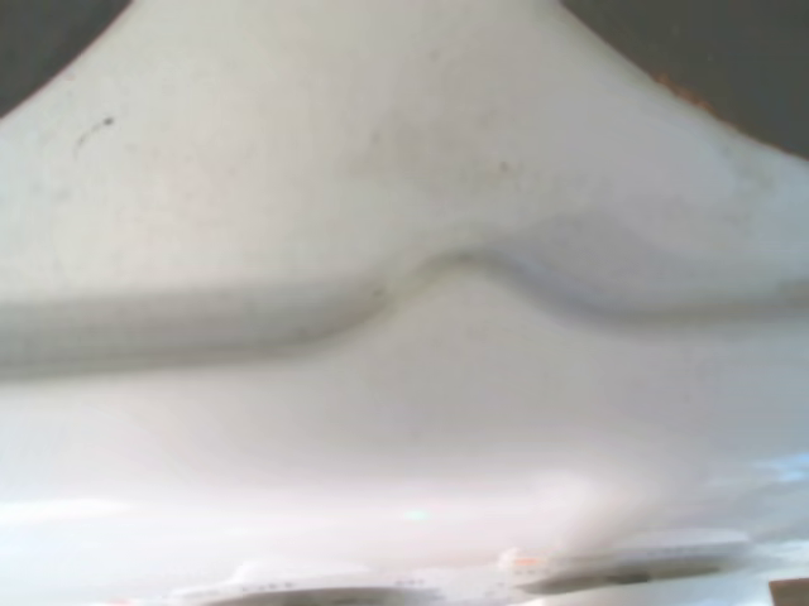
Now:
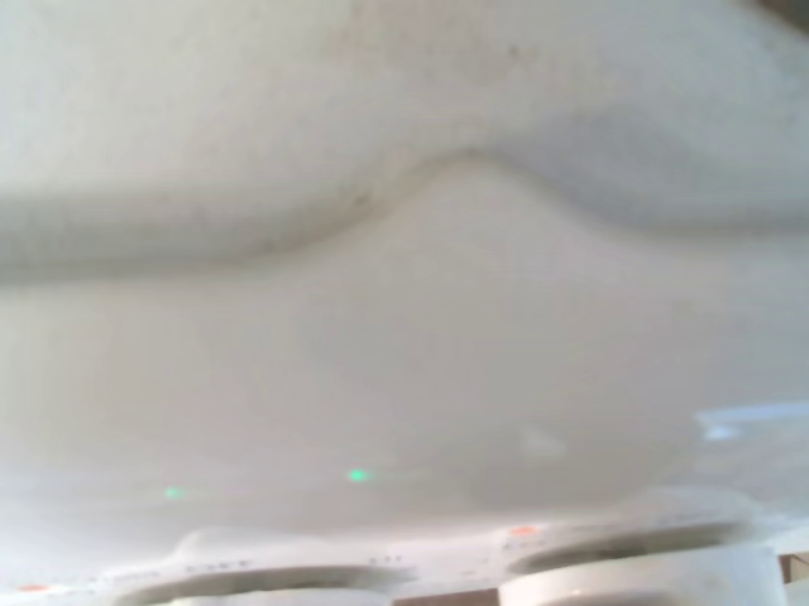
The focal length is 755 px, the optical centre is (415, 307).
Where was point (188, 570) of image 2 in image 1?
[243, 589]
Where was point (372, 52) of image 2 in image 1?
[386, 172]
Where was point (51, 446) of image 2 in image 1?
[135, 497]
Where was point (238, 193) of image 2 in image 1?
[279, 290]
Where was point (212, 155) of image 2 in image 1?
[259, 260]
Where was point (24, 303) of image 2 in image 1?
[115, 387]
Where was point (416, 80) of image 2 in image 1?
[422, 193]
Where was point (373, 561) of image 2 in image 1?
[399, 583]
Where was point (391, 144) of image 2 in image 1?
[402, 246]
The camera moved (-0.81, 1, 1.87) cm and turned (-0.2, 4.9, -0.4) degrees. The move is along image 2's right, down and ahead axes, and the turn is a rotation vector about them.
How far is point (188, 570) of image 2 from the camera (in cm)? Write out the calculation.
Same point in image 1: (243, 589)
Lens distortion: small
Corrected for the turn = (243, 589) rotated by (0.2, -4.9, 0.4) degrees = (172, 591)
Shift in y = 591 − 570 = 21 px
Pixels from centre = 591 − 307 = 284 px
Depth = (focal length × move down − pixels from centre × move ahead) ÷ shift = (755 × 1 − 284 × 1.87) ÷ 21 = (755 − 531.08) ÷ 21 = 223.92 ÷ 21 = 10.7 cm
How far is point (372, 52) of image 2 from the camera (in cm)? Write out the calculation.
Same point in image 1: (386, 172)
Lens distortion: small
Corrected for the turn = (386, 172) rotated by (0.2, -4.9, 0.4) degrees = (322, 168)
Shift in y = 168 − 52 = 116 px
Pixels from centre = 168 − 307 = -139 px
Depth = (focal length × move down − pixels from centre × move ahead) ÷ shift = (755 × 1 − (-139) × 1.87) ÷ 116 = (755 − (-259.93)) ÷ 116 = 1014.93 ÷ 116 = 8.7 cm
